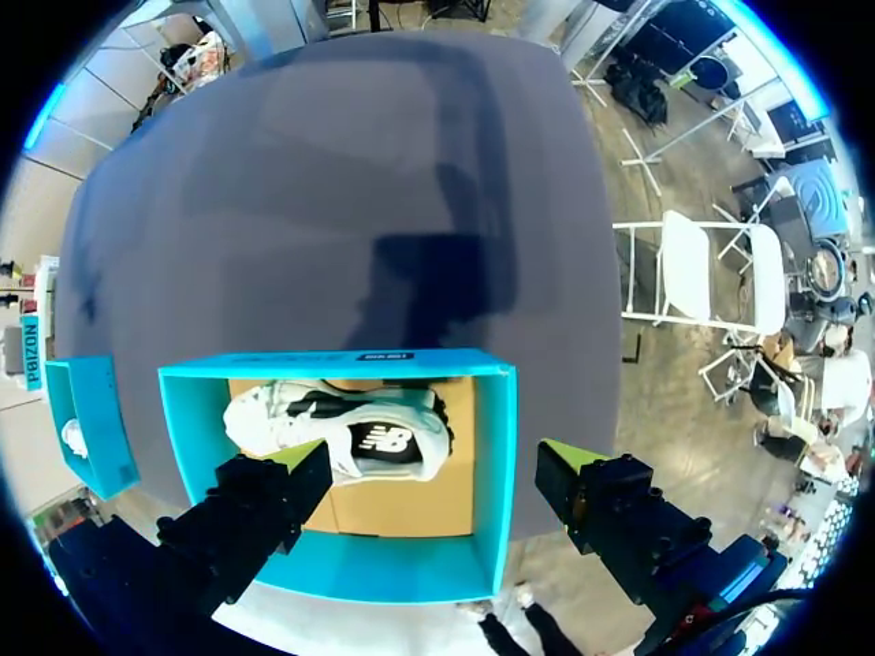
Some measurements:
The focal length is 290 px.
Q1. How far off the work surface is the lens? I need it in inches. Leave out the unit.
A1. 14.2

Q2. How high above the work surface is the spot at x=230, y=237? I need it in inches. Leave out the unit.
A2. 0.0

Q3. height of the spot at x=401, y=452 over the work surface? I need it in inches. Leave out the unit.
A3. 2.4

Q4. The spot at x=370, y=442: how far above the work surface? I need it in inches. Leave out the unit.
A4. 2.3

